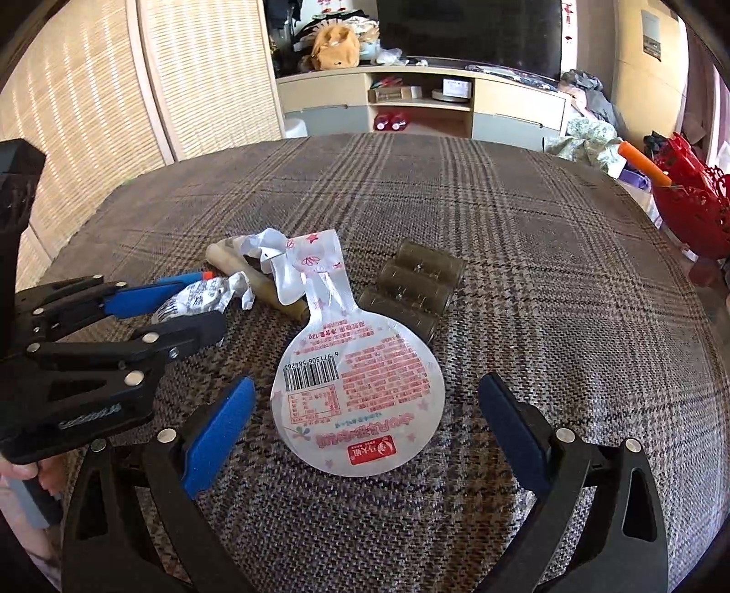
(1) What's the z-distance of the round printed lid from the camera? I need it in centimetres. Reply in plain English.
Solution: I'd say 10.6 cm.
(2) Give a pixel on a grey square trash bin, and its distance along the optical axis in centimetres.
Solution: This photo doesn't show any grey square trash bin.
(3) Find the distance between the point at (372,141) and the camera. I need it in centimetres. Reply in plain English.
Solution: Estimated at 33.7 cm.
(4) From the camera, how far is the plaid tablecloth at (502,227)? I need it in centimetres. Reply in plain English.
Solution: I'd estimate 19.4 cm.
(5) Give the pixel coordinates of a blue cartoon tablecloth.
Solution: I don't see a blue cartoon tablecloth.
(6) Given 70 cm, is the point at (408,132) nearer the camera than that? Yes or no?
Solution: no
